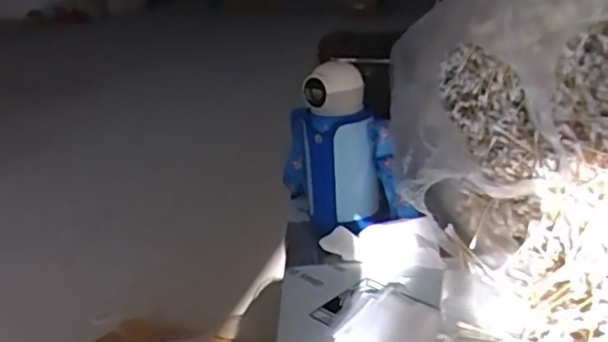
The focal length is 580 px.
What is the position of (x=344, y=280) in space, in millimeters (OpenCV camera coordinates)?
(44, 120, 641)

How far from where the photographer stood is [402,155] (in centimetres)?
68.4

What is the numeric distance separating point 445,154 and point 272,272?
94.2cm

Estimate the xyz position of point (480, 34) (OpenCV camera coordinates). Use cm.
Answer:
(18.9, -14.7, 62.7)

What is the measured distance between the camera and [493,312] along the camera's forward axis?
549mm

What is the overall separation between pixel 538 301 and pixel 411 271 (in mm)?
145

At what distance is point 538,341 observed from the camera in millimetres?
500

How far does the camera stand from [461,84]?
688mm

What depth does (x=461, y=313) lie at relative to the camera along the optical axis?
1.806ft

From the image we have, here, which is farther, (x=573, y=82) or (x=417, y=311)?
(x=573, y=82)

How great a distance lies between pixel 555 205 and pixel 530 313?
0.112 m

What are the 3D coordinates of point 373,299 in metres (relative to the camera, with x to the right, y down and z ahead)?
(0.068, 0.125, 0.571)

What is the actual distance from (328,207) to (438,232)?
5.86 inches

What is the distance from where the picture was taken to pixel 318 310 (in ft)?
1.935

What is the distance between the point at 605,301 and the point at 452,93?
302 millimetres

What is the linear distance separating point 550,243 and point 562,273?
5.2cm

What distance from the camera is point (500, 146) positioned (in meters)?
0.639

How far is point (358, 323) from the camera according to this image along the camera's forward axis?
21.55 inches

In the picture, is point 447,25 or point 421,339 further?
point 447,25

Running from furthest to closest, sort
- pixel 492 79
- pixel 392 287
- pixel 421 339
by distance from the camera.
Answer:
pixel 492 79 → pixel 392 287 → pixel 421 339

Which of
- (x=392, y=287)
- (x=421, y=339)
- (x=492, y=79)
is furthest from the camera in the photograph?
(x=492, y=79)

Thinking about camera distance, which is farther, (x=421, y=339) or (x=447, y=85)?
(x=447, y=85)

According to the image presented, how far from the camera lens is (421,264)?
64.9cm
